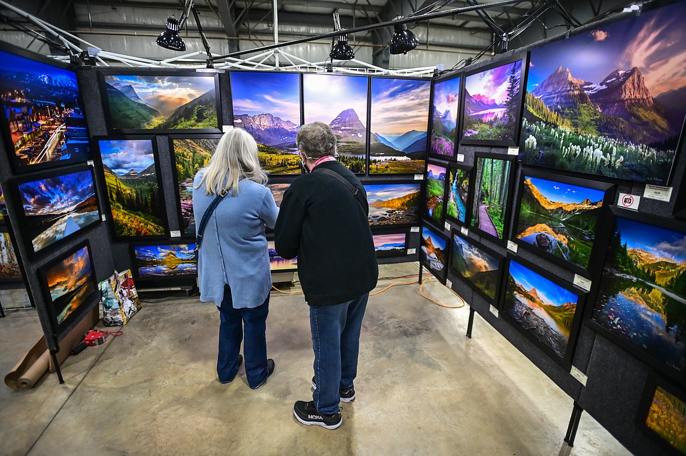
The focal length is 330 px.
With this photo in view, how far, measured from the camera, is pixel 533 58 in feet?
5.94

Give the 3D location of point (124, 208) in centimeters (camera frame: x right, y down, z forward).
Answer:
(-189, -17, 286)

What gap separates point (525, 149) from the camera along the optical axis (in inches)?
74.5

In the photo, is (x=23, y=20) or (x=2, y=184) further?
(x=23, y=20)

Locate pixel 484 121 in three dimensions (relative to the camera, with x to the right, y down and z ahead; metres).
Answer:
(0.96, -0.73, 2.25)

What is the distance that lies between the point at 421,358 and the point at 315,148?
171 cm

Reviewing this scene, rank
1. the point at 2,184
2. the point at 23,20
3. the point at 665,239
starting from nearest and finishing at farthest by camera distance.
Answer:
the point at 665,239
the point at 2,184
the point at 23,20

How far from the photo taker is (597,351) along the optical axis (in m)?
1.55

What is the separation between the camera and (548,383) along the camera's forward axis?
215 centimetres

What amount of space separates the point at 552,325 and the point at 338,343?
1.17 m

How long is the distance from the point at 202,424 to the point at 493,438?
1573 mm

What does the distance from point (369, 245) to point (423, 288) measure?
2074 mm

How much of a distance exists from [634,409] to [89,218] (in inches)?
140

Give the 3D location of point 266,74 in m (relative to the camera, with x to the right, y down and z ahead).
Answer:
(-0.66, -1.32, 2.83)

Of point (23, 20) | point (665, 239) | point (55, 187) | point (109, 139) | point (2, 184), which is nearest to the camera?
point (665, 239)

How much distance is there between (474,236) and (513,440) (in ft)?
4.18

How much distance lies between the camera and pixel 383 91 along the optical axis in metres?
3.08

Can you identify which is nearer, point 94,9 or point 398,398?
point 398,398

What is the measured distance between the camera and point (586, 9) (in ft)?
16.9

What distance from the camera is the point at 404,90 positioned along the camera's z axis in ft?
10.1

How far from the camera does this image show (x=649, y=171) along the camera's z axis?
4.20 ft

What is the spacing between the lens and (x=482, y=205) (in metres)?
2.29

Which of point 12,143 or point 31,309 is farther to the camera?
point 31,309
